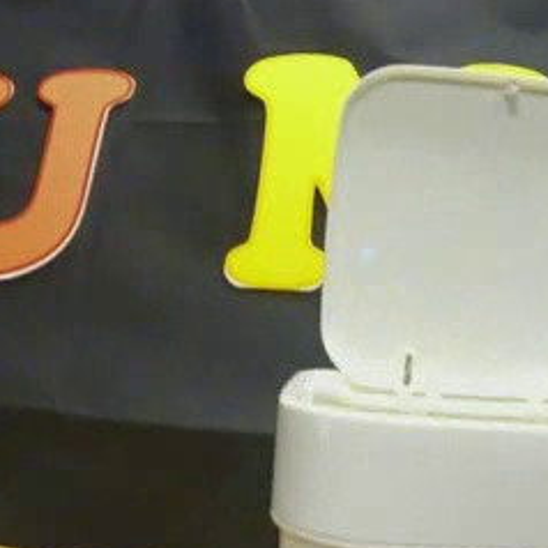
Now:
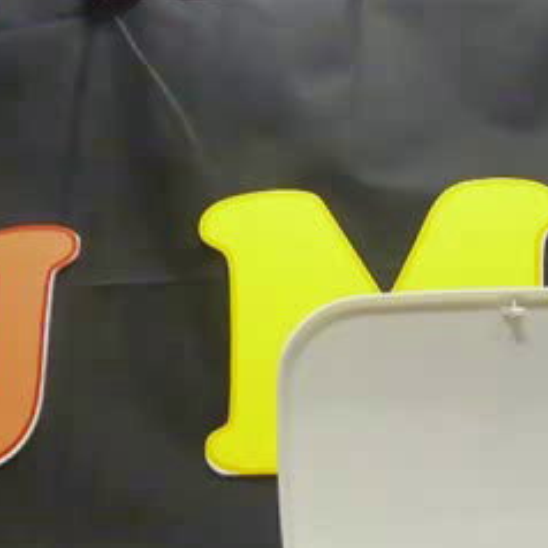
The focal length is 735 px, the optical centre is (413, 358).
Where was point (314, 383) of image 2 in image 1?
[362, 126]
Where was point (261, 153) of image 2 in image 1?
[305, 25]
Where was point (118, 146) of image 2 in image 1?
[178, 12]
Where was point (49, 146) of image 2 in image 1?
[115, 7]
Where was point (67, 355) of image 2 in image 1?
[110, 178]
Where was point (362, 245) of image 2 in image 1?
hidden
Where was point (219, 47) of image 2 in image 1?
out of view
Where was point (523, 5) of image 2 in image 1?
out of view
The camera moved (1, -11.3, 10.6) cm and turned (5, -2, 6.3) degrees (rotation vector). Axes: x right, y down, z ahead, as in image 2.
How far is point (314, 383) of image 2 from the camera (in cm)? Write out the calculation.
In image 1: (362, 126)
Lens distortion: too large to triangulate
Depth ≈ 27.2 cm
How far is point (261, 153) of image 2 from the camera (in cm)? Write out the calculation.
In image 1: (305, 25)
Lens distortion: too large to triangulate
Depth ≈ 67.3 cm
